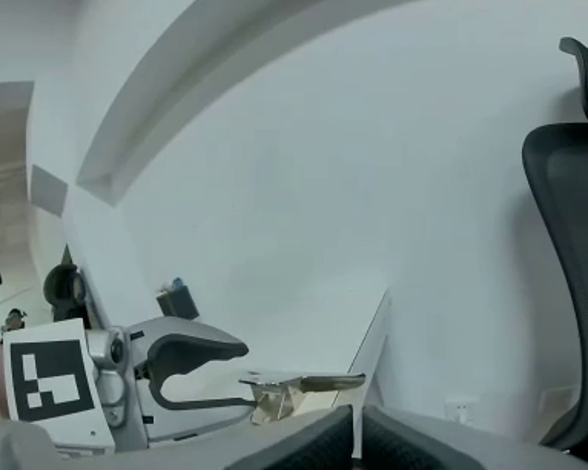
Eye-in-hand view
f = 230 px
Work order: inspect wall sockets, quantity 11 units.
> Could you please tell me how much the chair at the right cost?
I'm afraid the photo can't show what the chair cost.
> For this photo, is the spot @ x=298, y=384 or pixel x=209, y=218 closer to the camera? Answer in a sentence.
Pretty sure it's the spot @ x=298, y=384.
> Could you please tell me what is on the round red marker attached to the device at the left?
The marker is actually square, black and white.
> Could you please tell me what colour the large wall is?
The large wall is white.
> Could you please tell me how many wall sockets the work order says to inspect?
11 units
